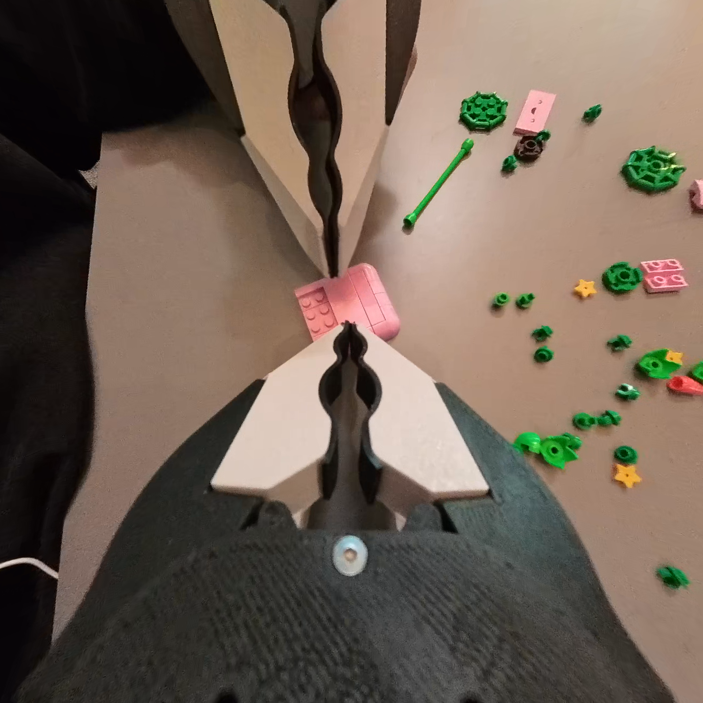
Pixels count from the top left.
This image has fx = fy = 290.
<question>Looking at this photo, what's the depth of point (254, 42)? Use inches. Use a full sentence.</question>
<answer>Point (254, 42) appears at a camera distance of 4.1 in.</answer>
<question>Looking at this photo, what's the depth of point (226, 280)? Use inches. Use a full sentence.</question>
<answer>Point (226, 280) appears at a camera distance of 7.2 in.</answer>
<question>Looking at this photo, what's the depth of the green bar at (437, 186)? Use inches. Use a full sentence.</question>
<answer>The green bar at (437, 186) appears at a camera distance of 7.1 in.</answer>
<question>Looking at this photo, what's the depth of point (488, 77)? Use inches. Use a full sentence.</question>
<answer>Point (488, 77) appears at a camera distance of 7.9 in.</answer>
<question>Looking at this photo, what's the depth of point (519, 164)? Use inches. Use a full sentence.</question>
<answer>Point (519, 164) appears at a camera distance of 7.1 in.</answer>
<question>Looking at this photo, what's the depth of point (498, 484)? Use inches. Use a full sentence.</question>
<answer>Point (498, 484) appears at a camera distance of 2.6 in.</answer>
